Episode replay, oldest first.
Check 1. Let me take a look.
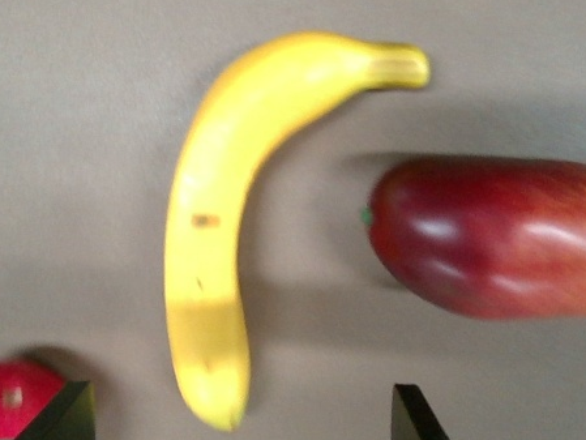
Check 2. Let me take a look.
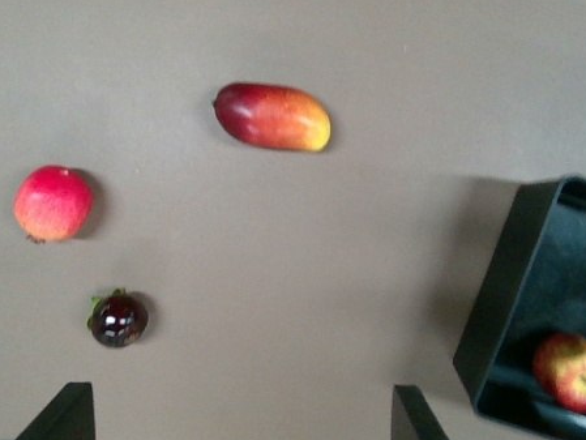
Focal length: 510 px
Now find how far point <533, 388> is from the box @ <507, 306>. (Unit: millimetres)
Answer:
approximately 161 mm
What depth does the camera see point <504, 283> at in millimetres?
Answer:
approximately 512 mm
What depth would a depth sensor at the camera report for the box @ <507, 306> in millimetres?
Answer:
approximately 489 mm
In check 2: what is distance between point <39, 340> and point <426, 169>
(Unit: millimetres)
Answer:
approximately 486 mm
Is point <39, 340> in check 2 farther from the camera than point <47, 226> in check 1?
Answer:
yes
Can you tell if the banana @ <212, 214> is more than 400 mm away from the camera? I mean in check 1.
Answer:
no
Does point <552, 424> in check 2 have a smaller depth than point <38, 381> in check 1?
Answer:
no
